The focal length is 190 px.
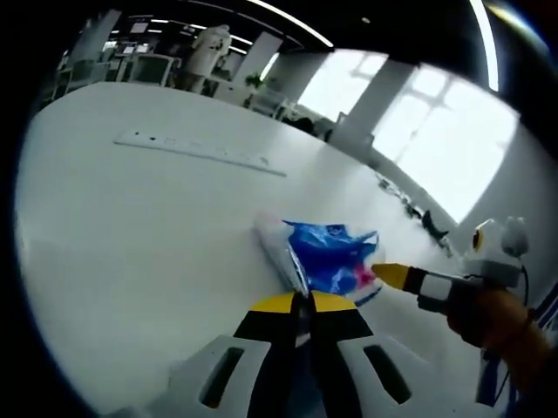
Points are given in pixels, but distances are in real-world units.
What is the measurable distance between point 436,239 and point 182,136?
1052 mm

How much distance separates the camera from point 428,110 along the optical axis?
1650 mm

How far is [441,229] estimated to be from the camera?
1596 mm

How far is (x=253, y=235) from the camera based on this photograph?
16.9 cm

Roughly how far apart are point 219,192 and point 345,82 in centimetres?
361.6

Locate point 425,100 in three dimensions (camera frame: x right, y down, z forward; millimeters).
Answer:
(1695, -1513, 1654)

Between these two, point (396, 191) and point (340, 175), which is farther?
point (396, 191)

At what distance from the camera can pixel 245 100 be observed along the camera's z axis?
242.3cm

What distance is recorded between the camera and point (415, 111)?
1.80m

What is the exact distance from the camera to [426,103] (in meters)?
1.65

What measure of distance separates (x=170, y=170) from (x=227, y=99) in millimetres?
2838

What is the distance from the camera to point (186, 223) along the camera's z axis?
0.14 metres

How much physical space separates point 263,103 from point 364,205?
2882mm

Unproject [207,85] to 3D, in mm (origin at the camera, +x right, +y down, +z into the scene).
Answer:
(-1395, -1991, 2084)

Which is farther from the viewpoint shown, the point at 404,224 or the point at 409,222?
the point at 409,222

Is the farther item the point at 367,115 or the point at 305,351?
the point at 367,115

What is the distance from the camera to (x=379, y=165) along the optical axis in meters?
2.25
